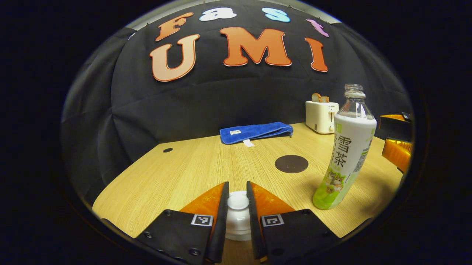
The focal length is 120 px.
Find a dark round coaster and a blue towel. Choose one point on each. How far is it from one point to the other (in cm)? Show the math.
Dark round coaster: pixel (290, 164), depth ≈ 29.2 cm
Blue towel: pixel (235, 134), depth ≈ 57.0 cm
Difference across the image ≈ 18.1 cm
Depth difference = 57.0 − 29.2 = 27.8 cm
Distance = √(difference across the image² + depth difference²) = √(18.1² + 27.8²) = 33.2 cm
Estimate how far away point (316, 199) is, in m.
0.134
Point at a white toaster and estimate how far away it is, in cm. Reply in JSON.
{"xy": [322, 110], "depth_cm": 39.2}
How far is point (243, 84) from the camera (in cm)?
52.1
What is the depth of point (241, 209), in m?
0.091
